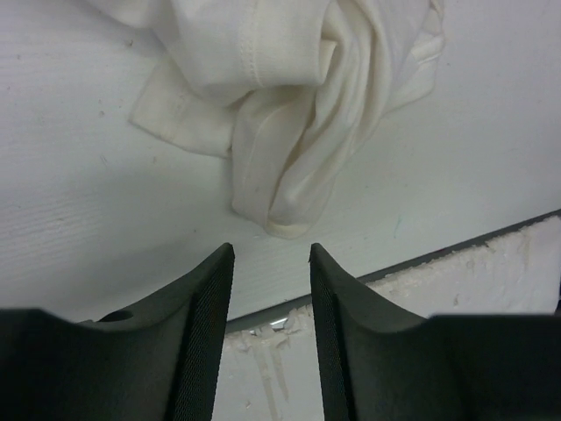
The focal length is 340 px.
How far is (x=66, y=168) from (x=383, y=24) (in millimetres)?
160

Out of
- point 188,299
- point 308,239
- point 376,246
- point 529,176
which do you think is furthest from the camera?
point 529,176

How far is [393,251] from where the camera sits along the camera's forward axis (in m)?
0.25

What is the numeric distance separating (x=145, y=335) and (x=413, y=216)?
8.81 inches

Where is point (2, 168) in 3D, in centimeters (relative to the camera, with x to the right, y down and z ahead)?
(-13.4, -2.1, 15.9)

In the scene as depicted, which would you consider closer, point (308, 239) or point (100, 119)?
point (100, 119)

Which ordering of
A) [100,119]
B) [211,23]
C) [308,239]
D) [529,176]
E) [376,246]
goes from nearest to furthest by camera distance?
[211,23] < [100,119] < [308,239] < [376,246] < [529,176]

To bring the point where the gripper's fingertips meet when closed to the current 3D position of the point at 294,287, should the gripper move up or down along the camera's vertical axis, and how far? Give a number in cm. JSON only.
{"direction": "down", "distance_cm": 2.5}

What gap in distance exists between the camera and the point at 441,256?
0.27m

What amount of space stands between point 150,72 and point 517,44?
25.4 centimetres

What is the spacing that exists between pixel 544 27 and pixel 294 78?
24.7 cm

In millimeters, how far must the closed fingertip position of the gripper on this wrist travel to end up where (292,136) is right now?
61

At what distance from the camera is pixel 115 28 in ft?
0.53

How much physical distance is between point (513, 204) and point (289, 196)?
0.728 ft

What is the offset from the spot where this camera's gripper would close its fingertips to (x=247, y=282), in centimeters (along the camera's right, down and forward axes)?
(-1.6, 2.0, 6.8)

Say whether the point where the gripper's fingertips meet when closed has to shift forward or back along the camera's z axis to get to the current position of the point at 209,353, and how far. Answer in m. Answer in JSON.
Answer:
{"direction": "back", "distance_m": 0.048}

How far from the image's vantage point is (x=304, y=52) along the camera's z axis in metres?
0.12

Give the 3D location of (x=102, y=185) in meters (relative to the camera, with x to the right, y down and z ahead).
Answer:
(-0.095, -0.014, 0.176)

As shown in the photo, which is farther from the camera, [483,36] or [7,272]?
[483,36]

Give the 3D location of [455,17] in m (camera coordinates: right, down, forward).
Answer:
(0.112, -0.130, 0.224)

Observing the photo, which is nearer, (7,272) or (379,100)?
(379,100)

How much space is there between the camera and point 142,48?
16.7cm

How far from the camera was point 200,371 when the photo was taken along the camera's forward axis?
8.8 centimetres

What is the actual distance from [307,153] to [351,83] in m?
0.04

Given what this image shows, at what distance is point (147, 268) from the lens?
19.3cm

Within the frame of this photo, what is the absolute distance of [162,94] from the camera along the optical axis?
6.87 inches

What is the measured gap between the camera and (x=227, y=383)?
8.73 inches
